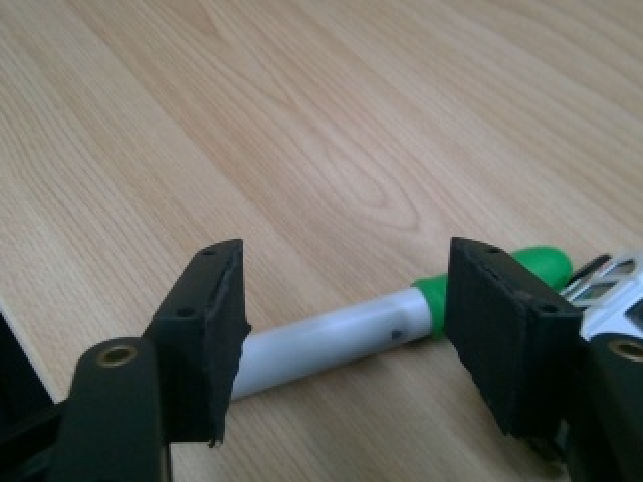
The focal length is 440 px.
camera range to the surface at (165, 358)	6.8 centimeters
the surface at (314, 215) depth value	14.9 centimeters
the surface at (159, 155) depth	15.7 centimeters
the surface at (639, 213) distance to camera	15.4 centimeters
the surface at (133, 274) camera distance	13.8 centimeters
